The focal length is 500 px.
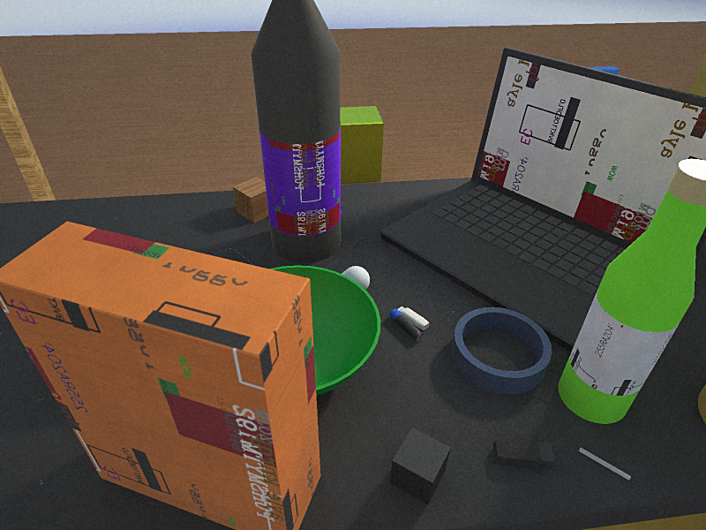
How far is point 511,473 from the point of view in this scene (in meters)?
0.403

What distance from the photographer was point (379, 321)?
1.537 feet

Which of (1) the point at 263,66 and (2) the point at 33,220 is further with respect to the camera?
(2) the point at 33,220

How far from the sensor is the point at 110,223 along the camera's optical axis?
2.206 feet

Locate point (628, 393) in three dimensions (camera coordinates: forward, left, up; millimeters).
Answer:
(414, -227, -106)

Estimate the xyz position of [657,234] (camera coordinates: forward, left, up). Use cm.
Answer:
(34.4, -20.8, 2.1)

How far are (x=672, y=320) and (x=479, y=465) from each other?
0.598ft

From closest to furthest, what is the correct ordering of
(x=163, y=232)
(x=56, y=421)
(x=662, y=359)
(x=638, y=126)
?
(x=56, y=421)
(x=662, y=359)
(x=638, y=126)
(x=163, y=232)

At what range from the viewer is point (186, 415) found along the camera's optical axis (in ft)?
0.933

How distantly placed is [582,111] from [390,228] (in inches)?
10.62

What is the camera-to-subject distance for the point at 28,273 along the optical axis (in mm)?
270

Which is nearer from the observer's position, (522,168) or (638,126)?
(638,126)

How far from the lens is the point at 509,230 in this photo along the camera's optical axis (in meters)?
0.650

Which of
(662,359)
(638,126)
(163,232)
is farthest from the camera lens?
(163,232)

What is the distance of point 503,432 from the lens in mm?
432

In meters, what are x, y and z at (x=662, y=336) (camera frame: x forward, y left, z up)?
(0.372, -0.228, -0.052)

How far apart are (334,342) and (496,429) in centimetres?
17.1

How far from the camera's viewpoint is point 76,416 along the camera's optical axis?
1.108 ft

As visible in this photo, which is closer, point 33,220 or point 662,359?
point 662,359

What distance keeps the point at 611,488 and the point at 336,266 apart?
1.158 ft

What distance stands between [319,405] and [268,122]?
0.282 m

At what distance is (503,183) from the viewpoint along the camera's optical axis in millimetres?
717

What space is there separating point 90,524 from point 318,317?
10.22 inches
